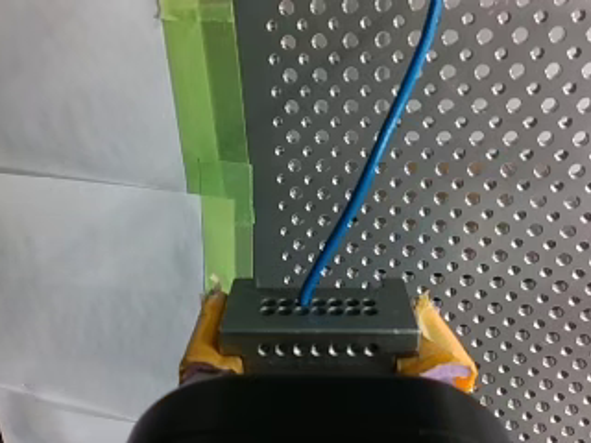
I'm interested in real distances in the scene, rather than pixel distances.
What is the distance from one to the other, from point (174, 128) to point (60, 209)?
0.131 metres

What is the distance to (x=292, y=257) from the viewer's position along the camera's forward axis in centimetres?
41.4

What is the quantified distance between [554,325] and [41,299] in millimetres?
429

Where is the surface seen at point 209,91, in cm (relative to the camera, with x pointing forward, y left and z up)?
(38.4, 5.8, 8.9)

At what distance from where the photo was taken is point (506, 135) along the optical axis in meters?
0.349

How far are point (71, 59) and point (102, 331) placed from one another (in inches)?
9.27

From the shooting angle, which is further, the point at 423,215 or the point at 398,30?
the point at 423,215

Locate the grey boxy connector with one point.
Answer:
(318, 320)

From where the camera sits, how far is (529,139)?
1.125 ft

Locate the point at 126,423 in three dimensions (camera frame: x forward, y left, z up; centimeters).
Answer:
(53.8, 16.3, -19.5)

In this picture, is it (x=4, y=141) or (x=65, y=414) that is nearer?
(x=4, y=141)

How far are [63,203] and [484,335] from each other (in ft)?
1.120

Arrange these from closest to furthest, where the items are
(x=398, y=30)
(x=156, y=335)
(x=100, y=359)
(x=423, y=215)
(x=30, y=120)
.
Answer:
(x=398, y=30) < (x=423, y=215) < (x=30, y=120) < (x=156, y=335) < (x=100, y=359)

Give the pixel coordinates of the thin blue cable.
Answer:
[375,155]

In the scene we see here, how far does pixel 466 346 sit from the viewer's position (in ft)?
1.326

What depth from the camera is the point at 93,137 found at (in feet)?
1.388

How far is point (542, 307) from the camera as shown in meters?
0.380

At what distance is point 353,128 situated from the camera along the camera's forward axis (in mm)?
368

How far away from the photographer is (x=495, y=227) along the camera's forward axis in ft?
1.208
